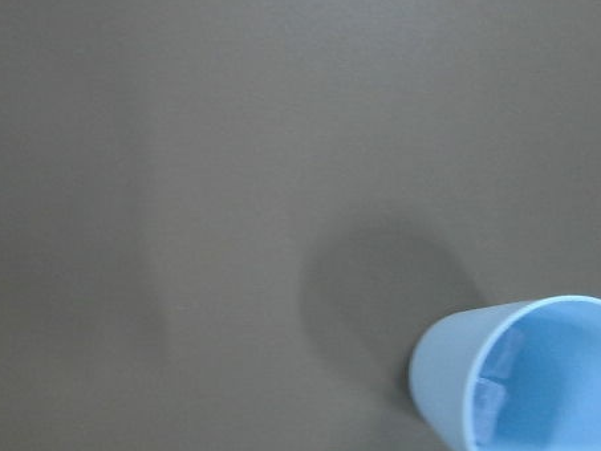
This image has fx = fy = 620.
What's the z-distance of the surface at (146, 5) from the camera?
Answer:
roughly 27.5 centimeters
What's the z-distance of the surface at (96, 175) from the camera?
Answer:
roughly 26.5 centimeters
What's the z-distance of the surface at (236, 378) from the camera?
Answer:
roughly 26.8 centimeters
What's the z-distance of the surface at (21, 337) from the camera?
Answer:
roughly 25.4 centimeters
